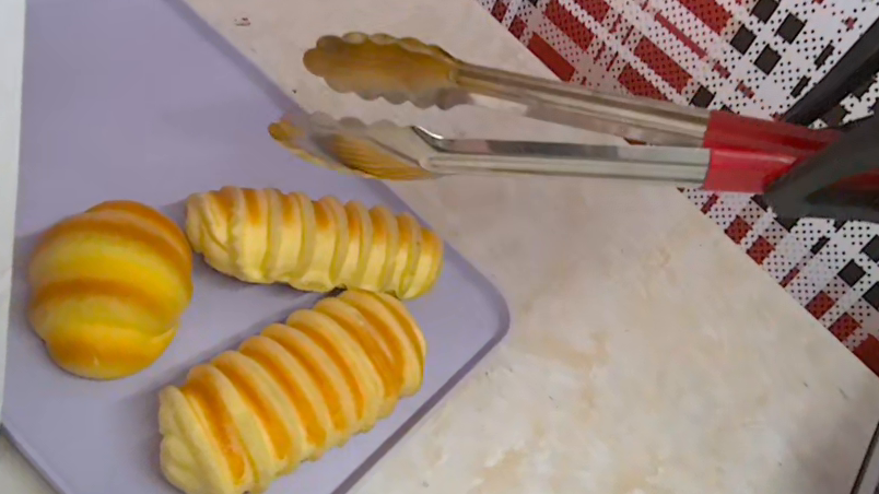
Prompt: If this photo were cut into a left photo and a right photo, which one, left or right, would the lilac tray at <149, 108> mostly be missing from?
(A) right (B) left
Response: A

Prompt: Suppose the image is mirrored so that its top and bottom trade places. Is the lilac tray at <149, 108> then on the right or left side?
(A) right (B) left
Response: B

